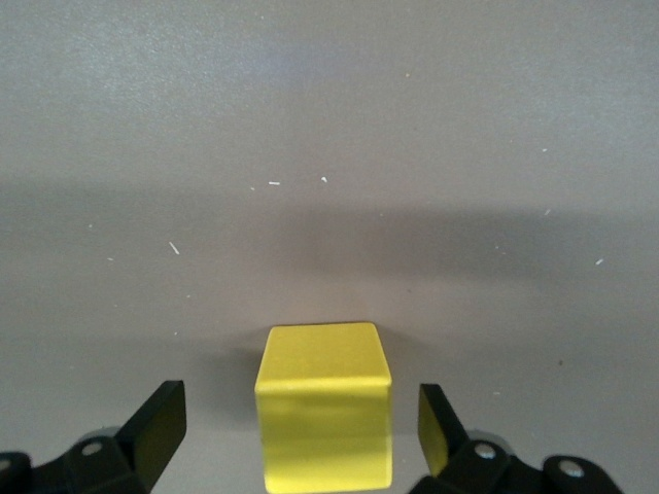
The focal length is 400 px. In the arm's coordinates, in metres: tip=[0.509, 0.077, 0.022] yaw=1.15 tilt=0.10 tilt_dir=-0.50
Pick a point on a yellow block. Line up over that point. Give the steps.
Yellow block: pixel (323, 381)
Going straight down, the gripper lands at: (305, 393)
Gap right in the picture ≈ 0.007 m
Gap up in the picture ≈ 0.015 m
Picture right, in the arm's axes = (cos(yaw), sin(yaw)) = (cos(1.15), sin(1.15)) = (0.408, 0.913)
Picture up, in the arm's axes = (-sin(yaw), cos(yaw)) = (-0.913, 0.408)
Move = gap right * picture right + gap up * picture up = 0.007 * (0.408, 0.913) + 0.015 * (-0.913, 0.408) = (-0.011, 0.013) m
New position = tip + move = (0.509, 0.077) + (-0.011, 0.013) = (0.498, 0.090) m
Distance to move = sqrt((-0.011)^2 + 0.013^2) = 0.017 m
Lined up before the move (within 0.02 m)? 0.017 < 0.02, so yes
